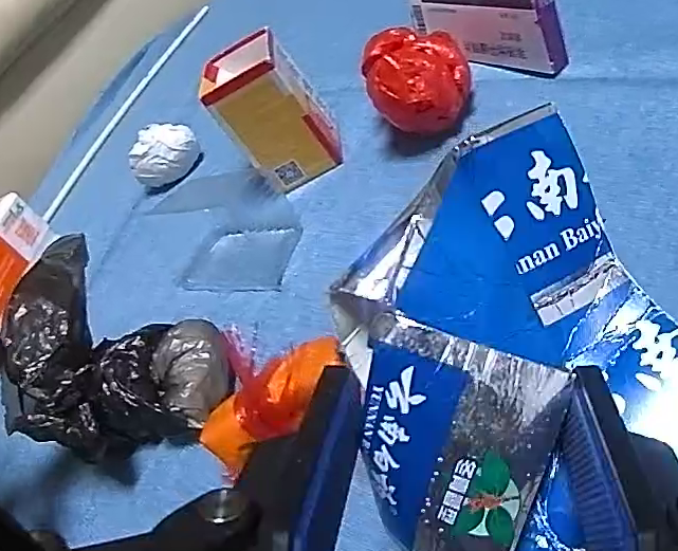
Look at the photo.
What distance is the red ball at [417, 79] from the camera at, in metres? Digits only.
0.310
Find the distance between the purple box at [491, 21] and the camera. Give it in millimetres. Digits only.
319
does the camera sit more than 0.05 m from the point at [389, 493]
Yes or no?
yes
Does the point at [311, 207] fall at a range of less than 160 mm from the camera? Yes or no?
no
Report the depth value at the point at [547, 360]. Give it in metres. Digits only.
0.119
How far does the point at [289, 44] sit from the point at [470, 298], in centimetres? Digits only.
47.1
